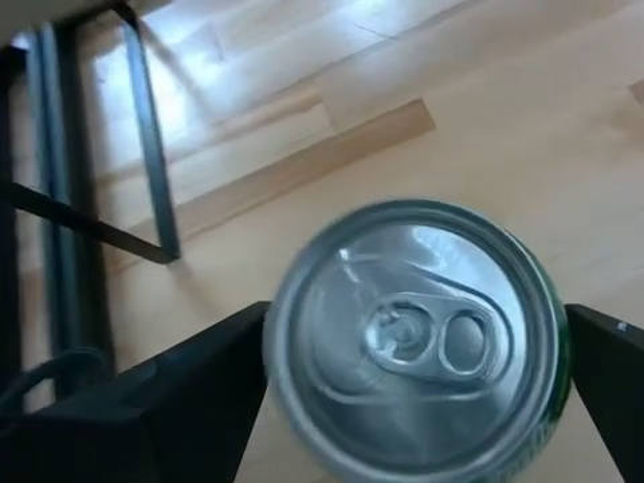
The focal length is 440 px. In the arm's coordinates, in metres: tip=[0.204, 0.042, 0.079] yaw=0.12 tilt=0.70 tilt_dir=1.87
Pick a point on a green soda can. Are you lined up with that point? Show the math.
Green soda can: pixel (415, 334)
Spot straight below the gripper: (419, 321)
Gap right in the picture: about 0.001 m
Gap up in the picture: about -0.006 m
Picture right, in the arm's axes = (cos(yaw), sin(yaw)) = (cos(0.12), sin(0.12)) = (0.993, 0.120)
Picture up, in the arm's axes = (-sin(yaw), cos(yaw)) = (-0.120, 0.993)
Move = gap right * picture right + gap up * picture up = 0.001 * (0.993, 0.120) + (-0.006) * (-0.120, 0.993) = (0.002, -0.006) m
Goal = tip + move = (0.204, 0.042) + (0.002, -0.006) = (0.206, 0.036) m
Length of the move = sqrt(0.002^2 + (-0.006)^2) = 0.006 m
Lined up (within 0.02 m)? 0.006 < 0.02, so yes
